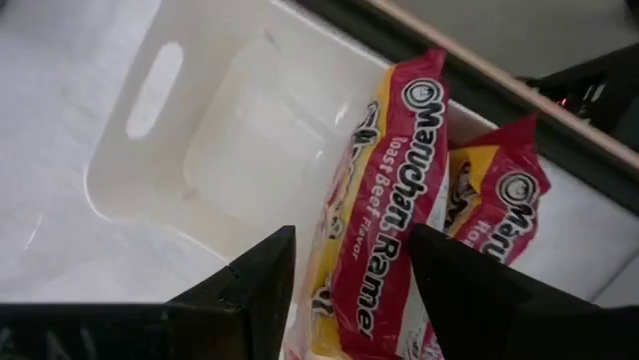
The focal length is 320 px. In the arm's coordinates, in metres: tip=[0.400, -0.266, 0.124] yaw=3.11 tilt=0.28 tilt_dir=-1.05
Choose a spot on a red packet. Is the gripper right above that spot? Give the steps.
Red packet: at (384, 240)
Where the gripper would land: (352, 236)
Offset right in the picture ≈ 0.011 m
Offset up in the picture ≈ 0.000 m
Picture right, in the arm's axes = (cos(yaw), sin(yaw)) = (cos(3.11), sin(3.11)) = (-1.000, 0.032)
Picture up, in the arm's axes = (-sin(yaw), cos(yaw)) = (-0.032, -1.000)
Move = offset right × picture right + offset up × picture up = 0.011 × (-1.000, 0.032) + 0.000 × (-0.032, -1.000) = (-0.011, 0.000) m
Target = tip + move = (0.400, -0.266) + (-0.011, 0.000) = (0.389, -0.266) m
Length of the move = √((-0.011)² + 0.000²) = 0.011 m
Lined up (within 0.02 m)? 0.011 < 0.02, so yes
